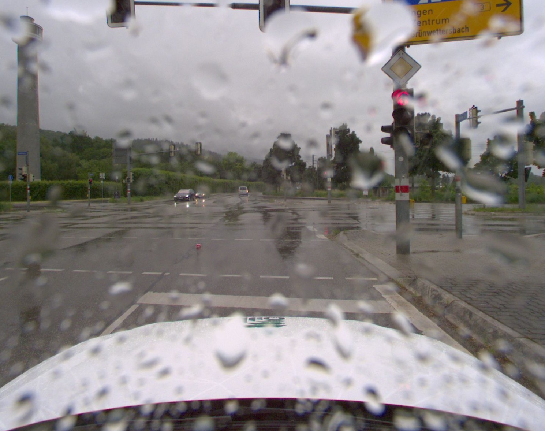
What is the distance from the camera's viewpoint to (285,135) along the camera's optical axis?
5401cm

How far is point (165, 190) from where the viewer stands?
5231cm

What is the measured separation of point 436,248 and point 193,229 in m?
7.67

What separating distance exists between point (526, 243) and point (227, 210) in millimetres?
16013

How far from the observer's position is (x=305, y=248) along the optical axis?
8.63 meters

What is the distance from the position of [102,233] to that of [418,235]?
9.98 m

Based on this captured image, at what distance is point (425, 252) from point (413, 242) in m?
1.41

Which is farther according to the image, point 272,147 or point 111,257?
point 272,147

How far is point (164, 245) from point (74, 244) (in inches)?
102

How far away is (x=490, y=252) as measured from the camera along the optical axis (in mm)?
7986

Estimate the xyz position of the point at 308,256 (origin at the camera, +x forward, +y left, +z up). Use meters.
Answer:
(7.71, -0.72, -0.83)

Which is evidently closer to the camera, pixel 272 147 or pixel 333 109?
pixel 333 109

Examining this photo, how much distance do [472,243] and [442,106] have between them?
3622 millimetres

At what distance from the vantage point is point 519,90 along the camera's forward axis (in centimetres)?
721

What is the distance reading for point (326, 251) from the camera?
26.9 ft

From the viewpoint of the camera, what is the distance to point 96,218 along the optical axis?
17.6 meters

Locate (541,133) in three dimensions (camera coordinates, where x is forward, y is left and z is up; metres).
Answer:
(36.14, -26.37, 8.13)

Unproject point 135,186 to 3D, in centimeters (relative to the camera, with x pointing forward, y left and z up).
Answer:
(4737, 1886, 389)

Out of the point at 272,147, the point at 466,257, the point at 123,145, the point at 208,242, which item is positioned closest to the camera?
the point at 466,257

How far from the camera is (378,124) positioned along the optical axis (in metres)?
8.06

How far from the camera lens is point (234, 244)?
9.17 m

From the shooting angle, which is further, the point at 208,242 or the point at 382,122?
the point at 208,242

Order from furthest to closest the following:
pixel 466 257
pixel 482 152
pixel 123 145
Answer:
pixel 482 152, pixel 123 145, pixel 466 257
